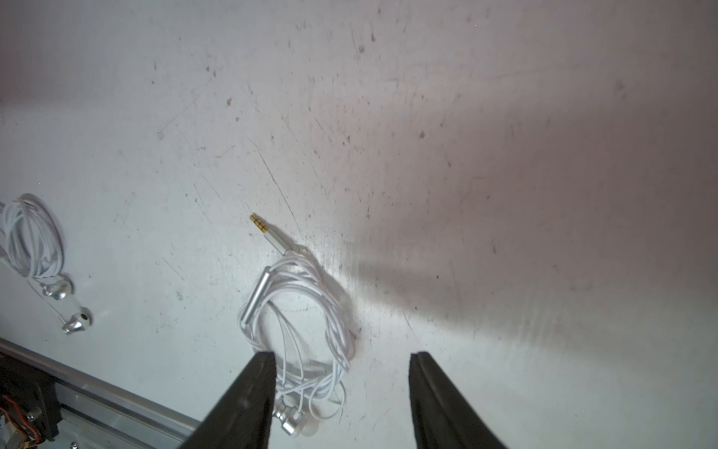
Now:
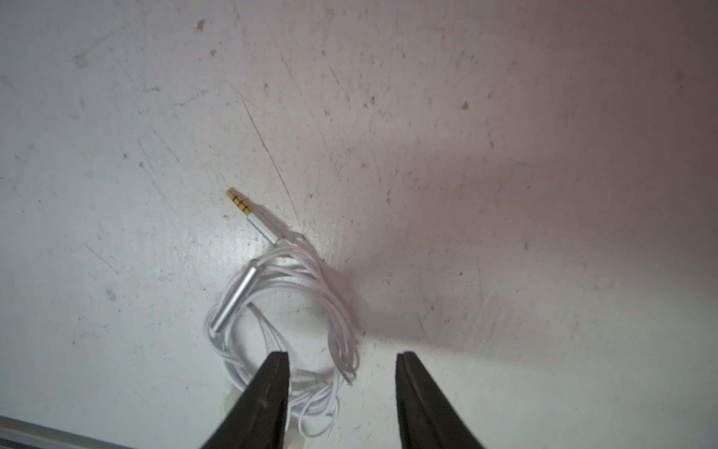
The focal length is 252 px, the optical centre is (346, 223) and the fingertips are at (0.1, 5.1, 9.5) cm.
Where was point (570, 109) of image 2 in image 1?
[516, 127]
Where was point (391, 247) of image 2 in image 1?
[375, 255]
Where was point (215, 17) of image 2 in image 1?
[238, 95]
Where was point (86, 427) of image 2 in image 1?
[164, 399]
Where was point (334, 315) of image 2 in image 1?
[330, 313]
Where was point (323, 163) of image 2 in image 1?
[316, 190]
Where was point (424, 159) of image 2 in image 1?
[393, 180]
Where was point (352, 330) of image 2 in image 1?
[348, 327]
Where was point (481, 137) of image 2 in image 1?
[439, 158]
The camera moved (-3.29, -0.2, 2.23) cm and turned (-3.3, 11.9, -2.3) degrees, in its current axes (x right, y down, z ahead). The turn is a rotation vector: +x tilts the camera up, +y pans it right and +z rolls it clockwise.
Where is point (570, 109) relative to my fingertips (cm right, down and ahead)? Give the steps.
In image 1: (516, 127)
Lens distortion: small
Corrected for the turn = (516, 127) rotated by (3.3, -11.9, 2.3) degrees = (455, 127)
Shift in x = 455 - 570 = -115 px
Pixels from centre = 455 - 346 = 109 px
Depth = (focal length * move right - pixels from centre * move ahead) / shift = (252 * (-3.29) - 109 * 2.23) / (-115) = (-829.08 - 243.07) / (-115) = -1072.15 / (-115) = 9.3 cm
Right of the camera: about 8.3 cm
Down from the camera: about -4.0 cm
Offset = (right, down, depth) - fingertips = (8.3, -4.0, 9.3) - (0.1, 5.1, 9.5) = (8.2, -9.1, -0.2) cm
Between the fingers? no
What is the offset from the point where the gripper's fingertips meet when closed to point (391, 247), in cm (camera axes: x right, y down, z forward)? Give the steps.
In image 1: (375, 255)
Lens distortion: small
Corrected for the turn = (375, 255) rotated by (3.3, -11.9, 2.3) degrees = (321, 240)
Shift in x = 321 - 391 = -70 px
Pixels from centre = 321 - 346 = -25 px
Depth = (focal length * move right - pixels from centre * move ahead) / shift = (252 * (-3.29) - (-25) * 2.23) / (-70) = (-829.08 - (-55.75)) / (-70) = -773.33 / (-70) = 11.0 cm
Right of the camera = (x - centre x) * depth / focal length = (391 - 346) * 11.0 / 252 = 2.0 cm
Down from the camera = (y - centre y) * depth / focal length = (247 - 223) * 11.0 / 252 = 1.0 cm
Offset = (right, down, depth) - fingertips = (2.0, 1.0, 11.0) - (0.1, 5.1, 9.5) = (1.9, -4.1, 1.5) cm
Between the fingers? no
